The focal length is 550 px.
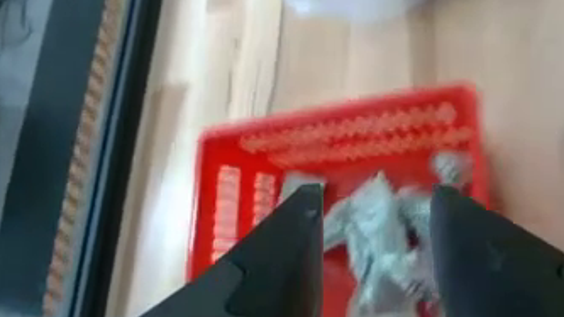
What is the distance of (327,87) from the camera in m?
0.320

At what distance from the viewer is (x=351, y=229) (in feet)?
0.893

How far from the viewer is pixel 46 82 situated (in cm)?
213.5

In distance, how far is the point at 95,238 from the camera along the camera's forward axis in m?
0.401

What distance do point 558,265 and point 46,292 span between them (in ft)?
6.454

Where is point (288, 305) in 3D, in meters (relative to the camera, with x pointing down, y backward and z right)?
(0.018, -0.068, 0.001)

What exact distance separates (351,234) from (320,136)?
1.99 inches

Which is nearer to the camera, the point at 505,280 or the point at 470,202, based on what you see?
the point at 505,280

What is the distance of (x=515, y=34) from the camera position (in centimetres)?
25.4

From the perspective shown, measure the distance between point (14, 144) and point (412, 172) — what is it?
2.191m

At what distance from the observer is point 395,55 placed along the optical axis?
0.295 meters

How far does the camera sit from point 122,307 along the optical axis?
39.1 cm

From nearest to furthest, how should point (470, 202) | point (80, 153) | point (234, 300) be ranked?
point (234, 300) → point (470, 202) → point (80, 153)

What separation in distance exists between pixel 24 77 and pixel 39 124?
0.294m

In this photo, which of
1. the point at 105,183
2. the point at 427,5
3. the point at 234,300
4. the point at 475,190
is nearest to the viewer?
the point at 234,300

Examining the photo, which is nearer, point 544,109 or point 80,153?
point 544,109

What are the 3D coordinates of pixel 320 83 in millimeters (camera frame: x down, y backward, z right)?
(-45, -324, 24)

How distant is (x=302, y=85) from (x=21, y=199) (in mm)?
1968

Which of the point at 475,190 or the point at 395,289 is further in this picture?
the point at 395,289

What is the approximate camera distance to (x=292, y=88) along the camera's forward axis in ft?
1.104

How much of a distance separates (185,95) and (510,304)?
0.347 m

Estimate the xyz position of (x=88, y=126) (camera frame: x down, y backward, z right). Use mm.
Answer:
(-111, -1887, -639)

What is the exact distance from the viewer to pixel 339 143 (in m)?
0.273
